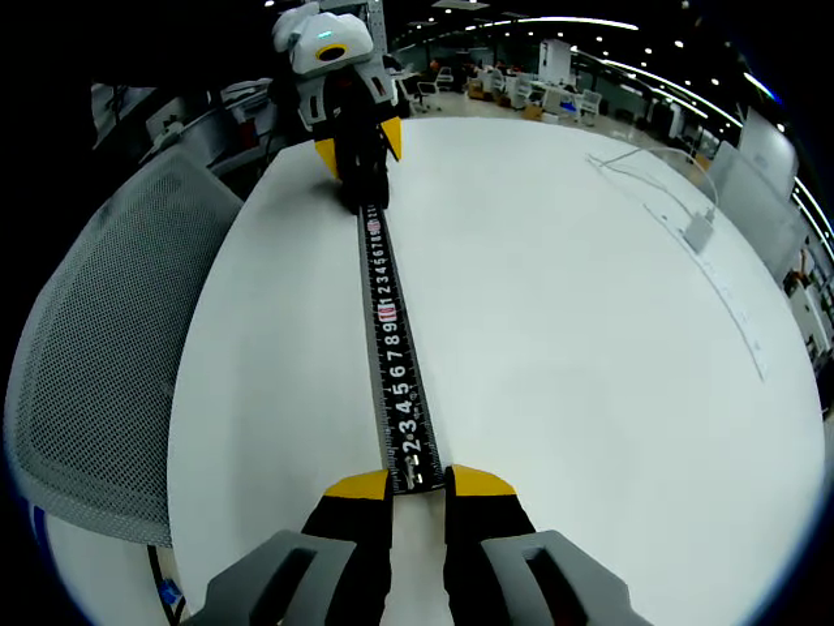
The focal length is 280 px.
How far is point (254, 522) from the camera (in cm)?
10.5
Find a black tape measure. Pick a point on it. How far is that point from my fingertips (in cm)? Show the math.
Where the fingertips would meet: at (429, 456), depth: about 12.5 cm
Black tape measure: at (407, 433), depth: about 12.3 cm
Forward = object depth - fingertip depth = 12.3 - 12.5 = -0.2 cm
Right of the fingertips: about -1.1 cm
Down from the fingertips: about -1.3 cm
Straight-line distance = sqrt(forward^2 + right^2 + down^2) = sqrt((-0.2)^2 + (-1.1)^2 + (-1.3)^2) = 1.7 cm
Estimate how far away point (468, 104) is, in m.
3.08
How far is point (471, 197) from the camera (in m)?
0.25
